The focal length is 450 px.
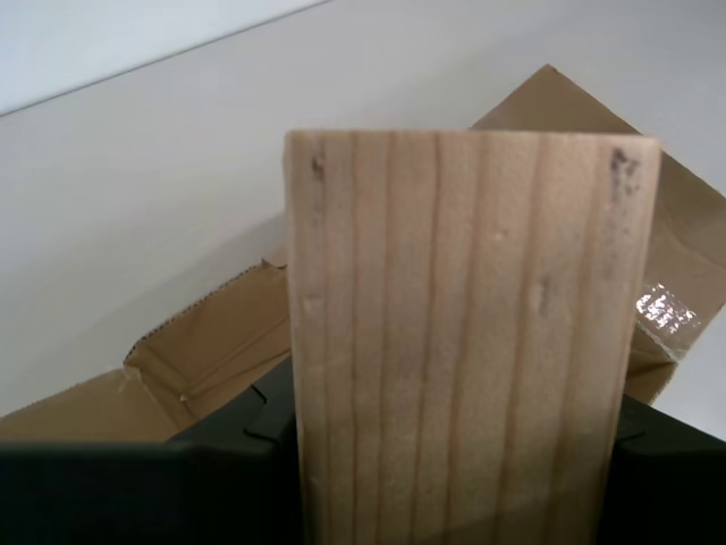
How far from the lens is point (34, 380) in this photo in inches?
11.80

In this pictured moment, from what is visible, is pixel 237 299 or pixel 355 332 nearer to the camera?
pixel 355 332

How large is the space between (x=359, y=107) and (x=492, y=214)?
1.378ft

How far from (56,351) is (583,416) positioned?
0.353 m

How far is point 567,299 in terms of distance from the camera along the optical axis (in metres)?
0.059

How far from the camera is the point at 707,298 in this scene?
0.242 meters

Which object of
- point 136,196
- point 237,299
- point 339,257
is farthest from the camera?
point 136,196

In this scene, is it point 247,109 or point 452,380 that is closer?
point 452,380

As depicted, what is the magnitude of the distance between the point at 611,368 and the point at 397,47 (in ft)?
1.645

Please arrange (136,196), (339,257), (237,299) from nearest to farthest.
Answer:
(339,257)
(237,299)
(136,196)

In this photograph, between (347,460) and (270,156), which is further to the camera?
(270,156)

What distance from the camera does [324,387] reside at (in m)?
0.063

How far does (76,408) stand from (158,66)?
1.228ft

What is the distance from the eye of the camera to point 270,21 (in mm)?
482

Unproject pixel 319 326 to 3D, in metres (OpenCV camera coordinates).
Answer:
(-0.007, 0.007, 0.061)

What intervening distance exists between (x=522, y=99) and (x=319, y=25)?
0.311 metres

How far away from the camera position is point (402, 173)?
55 mm

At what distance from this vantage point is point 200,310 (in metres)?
0.236

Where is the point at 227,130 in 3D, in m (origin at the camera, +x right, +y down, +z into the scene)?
(-0.133, -0.134, 0.410)

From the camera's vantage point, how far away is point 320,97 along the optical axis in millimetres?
443

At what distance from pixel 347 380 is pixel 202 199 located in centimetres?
35.3

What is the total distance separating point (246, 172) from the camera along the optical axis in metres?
0.395

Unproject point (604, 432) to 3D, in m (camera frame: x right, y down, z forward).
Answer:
(0.033, 0.022, 0.063)
